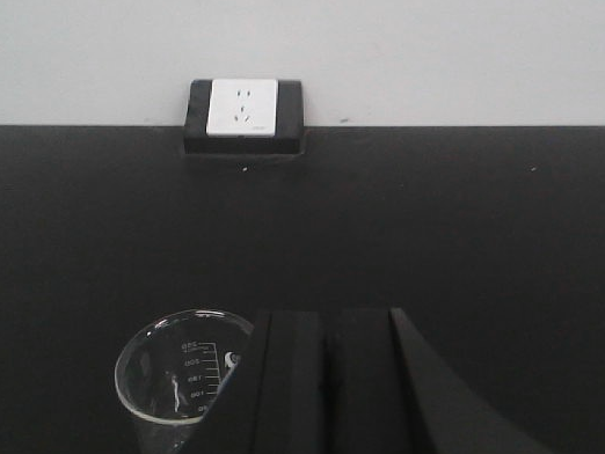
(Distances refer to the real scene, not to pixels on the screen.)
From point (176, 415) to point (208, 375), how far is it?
1.10 inches

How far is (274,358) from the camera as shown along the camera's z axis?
9.9 centimetres

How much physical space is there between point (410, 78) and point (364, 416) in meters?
0.726

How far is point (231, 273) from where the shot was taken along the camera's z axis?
52.7cm

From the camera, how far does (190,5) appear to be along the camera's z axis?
2.356 feet

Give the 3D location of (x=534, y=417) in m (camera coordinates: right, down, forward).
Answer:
(0.156, 0.128, 0.387)

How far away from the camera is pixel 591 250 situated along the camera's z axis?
1.774 feet

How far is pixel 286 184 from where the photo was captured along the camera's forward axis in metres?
0.664

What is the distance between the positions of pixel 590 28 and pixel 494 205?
0.972 ft

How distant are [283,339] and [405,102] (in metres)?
0.718

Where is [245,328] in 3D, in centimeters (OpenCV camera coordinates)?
(-3.3, 5.8, 33.2)

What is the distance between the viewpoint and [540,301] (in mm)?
482

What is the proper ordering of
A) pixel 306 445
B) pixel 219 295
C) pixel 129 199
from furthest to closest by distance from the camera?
pixel 129 199 → pixel 219 295 → pixel 306 445

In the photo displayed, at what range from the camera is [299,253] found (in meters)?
0.552

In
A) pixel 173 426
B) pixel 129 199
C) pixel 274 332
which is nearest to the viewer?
pixel 274 332

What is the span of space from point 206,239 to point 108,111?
339 millimetres

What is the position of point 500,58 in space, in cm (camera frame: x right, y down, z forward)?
(26.0, -22.3, 73.8)

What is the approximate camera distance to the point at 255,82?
75.6 centimetres

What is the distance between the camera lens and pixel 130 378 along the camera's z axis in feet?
1.022

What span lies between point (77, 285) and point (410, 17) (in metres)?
0.501

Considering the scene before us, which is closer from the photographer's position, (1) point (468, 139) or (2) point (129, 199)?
(2) point (129, 199)

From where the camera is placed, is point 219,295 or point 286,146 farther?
point 286,146
